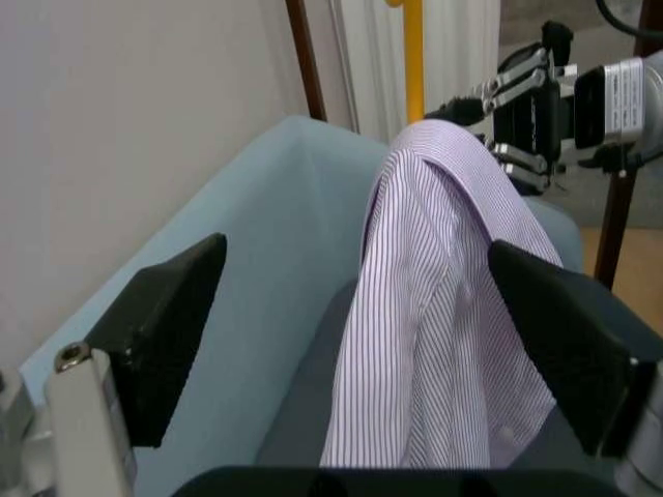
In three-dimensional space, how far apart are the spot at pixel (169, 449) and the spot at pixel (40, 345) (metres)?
0.22
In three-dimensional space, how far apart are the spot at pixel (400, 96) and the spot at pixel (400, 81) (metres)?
0.04
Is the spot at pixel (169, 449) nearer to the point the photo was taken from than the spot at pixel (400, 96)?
Yes
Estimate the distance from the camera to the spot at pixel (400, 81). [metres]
1.22
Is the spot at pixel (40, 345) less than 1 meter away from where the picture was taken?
Yes
